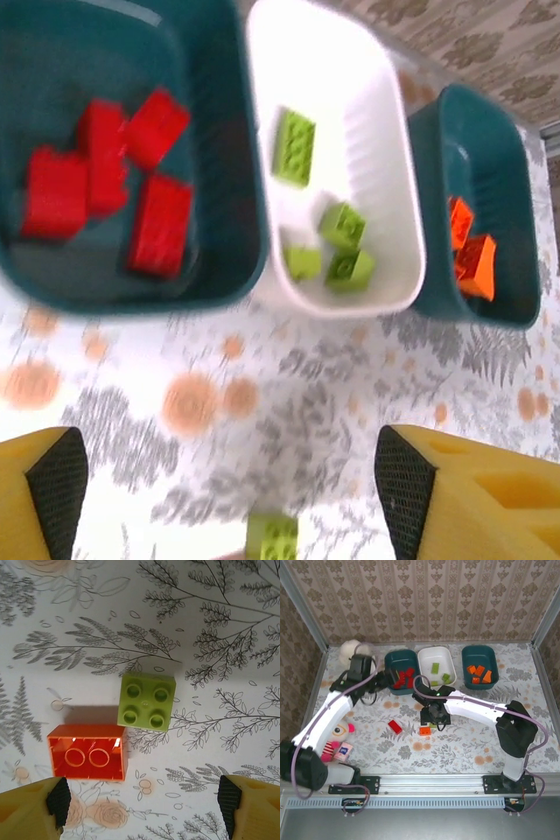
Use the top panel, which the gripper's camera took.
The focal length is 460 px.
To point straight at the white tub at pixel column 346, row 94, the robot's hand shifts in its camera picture up.
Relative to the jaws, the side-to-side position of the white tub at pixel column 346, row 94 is 11.6 cm to the right.
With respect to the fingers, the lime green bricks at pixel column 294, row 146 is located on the right.
